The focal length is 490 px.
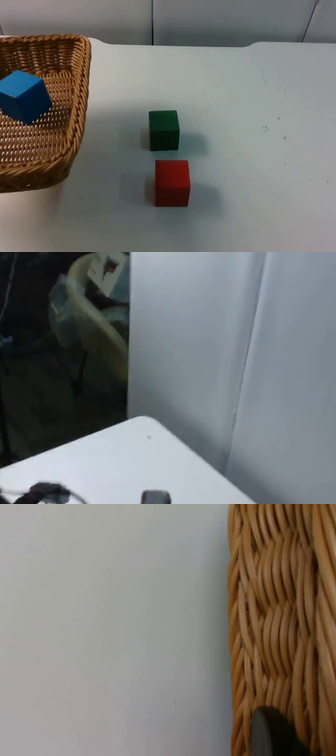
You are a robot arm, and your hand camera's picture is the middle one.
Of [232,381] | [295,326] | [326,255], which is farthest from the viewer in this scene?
[232,381]

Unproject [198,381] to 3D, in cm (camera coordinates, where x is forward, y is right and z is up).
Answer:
(113.4, 6.9, -0.8)

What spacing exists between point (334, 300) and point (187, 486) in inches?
19.12

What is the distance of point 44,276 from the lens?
10.577 ft

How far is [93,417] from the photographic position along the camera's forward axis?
99.83 inches

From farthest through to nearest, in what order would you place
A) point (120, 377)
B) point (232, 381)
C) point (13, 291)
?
point (13, 291), point (120, 377), point (232, 381)

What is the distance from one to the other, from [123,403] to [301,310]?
191.1 cm

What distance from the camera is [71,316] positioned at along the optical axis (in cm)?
223.0

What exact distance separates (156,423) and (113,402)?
1473mm

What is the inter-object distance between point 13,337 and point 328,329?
8.801ft

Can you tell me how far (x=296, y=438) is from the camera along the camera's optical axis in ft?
3.083

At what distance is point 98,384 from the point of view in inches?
110.75

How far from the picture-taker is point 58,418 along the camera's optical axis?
8.180 feet

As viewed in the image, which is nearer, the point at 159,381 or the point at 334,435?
the point at 334,435

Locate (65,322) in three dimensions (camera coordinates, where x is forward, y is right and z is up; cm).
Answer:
(222.9, -47.0, 25.5)

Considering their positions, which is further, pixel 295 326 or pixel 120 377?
pixel 120 377

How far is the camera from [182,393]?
47.31 inches

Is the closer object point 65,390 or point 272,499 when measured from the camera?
point 272,499

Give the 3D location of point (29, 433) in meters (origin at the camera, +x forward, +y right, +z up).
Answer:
(2.364, -0.681, -0.277)

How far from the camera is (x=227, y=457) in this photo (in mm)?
1134

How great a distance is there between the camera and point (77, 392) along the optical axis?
8.935ft

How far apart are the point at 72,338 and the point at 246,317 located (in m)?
1.471

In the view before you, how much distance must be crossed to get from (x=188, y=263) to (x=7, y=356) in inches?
88.12
